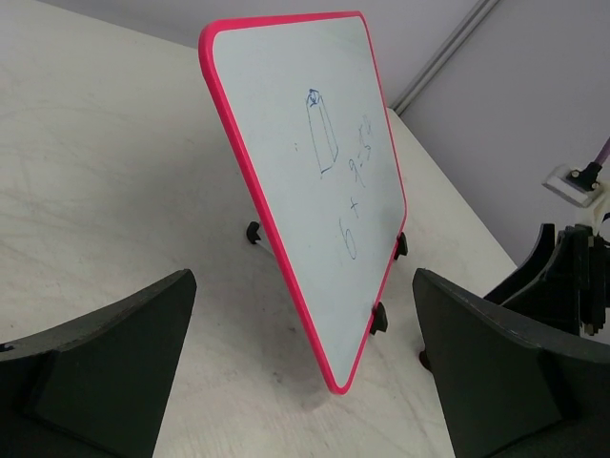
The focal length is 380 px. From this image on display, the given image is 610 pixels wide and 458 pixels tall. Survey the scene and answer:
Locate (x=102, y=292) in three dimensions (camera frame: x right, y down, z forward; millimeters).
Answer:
(-149, 42, 270)

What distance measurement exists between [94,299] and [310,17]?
0.922 feet

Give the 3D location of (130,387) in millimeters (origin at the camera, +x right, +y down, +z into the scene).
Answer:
(-46, 40, 97)

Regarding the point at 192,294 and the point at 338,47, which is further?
the point at 338,47

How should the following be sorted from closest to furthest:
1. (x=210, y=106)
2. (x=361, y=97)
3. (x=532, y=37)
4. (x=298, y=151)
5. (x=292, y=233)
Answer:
(x=292, y=233), (x=298, y=151), (x=361, y=97), (x=210, y=106), (x=532, y=37)

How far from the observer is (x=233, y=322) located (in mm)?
313

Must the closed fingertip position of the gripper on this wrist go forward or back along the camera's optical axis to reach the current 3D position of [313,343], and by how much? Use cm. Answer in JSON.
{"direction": "forward", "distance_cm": 11.3}

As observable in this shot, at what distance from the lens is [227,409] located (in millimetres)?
266

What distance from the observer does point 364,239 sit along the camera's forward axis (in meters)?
0.379

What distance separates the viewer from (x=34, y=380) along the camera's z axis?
6.3cm

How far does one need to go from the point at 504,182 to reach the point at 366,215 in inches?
22.86

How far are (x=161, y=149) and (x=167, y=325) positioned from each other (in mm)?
320

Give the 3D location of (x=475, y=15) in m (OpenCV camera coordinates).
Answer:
(0.385, -0.502, 0.848)

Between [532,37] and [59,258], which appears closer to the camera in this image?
[59,258]

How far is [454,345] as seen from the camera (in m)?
0.111

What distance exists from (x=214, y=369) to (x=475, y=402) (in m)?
0.223

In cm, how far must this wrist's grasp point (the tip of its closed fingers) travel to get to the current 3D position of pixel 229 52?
14.0

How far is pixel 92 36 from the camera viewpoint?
0.460 metres

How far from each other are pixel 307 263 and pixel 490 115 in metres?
0.768

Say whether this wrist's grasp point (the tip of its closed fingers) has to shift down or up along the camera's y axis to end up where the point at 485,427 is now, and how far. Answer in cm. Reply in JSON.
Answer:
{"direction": "down", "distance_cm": 3.0}

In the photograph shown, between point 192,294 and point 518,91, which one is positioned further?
point 518,91

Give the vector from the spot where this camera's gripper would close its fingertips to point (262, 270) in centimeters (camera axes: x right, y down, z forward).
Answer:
(-4.2, 1.8, 21.8)

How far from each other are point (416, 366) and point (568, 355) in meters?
0.370

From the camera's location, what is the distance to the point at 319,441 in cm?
29.0

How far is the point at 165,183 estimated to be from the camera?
0.368m

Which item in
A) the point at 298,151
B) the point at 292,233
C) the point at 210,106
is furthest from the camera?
the point at 210,106

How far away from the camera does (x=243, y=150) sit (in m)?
0.210
